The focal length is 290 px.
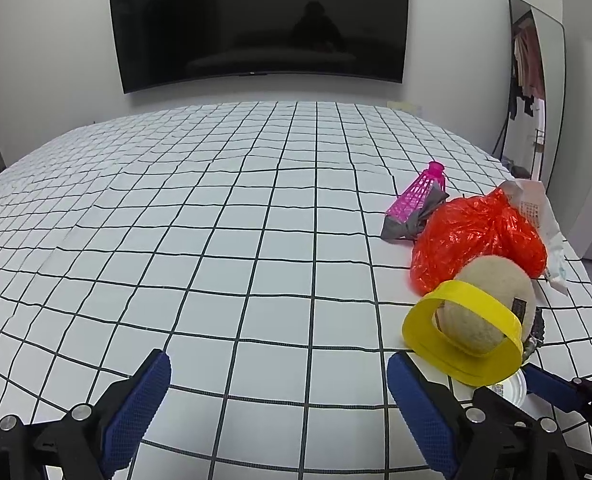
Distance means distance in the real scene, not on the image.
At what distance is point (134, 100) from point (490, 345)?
1774 millimetres

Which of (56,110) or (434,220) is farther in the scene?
(56,110)

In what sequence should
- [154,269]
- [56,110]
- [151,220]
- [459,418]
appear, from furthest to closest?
[56,110]
[151,220]
[154,269]
[459,418]

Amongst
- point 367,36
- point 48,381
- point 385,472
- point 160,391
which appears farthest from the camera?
point 367,36

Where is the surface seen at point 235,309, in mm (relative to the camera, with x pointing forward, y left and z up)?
(197, 42, -48)

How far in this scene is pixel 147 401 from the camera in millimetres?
76

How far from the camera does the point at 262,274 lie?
0.224 meters

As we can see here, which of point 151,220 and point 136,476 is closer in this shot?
point 136,476

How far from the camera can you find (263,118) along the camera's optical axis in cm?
54.3

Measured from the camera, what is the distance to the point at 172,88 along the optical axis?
4.276ft

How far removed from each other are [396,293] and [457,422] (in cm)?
15.2

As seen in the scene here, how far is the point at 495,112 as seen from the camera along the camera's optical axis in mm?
1231

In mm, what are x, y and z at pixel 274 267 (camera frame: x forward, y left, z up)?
(229, 17, -21)

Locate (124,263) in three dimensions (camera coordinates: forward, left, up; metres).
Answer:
(0.230, 0.153, -0.018)

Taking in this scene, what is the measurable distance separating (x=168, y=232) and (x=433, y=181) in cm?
24.6

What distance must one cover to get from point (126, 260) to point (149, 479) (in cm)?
18.8

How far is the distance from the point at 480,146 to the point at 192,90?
5.225 feet

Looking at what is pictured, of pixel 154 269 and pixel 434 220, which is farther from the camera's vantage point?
pixel 154 269

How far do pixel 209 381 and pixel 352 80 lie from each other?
145.5 cm

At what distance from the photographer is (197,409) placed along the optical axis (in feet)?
0.459

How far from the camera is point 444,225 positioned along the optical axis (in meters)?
0.188

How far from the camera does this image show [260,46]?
1.137 metres

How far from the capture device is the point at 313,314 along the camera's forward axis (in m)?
0.195
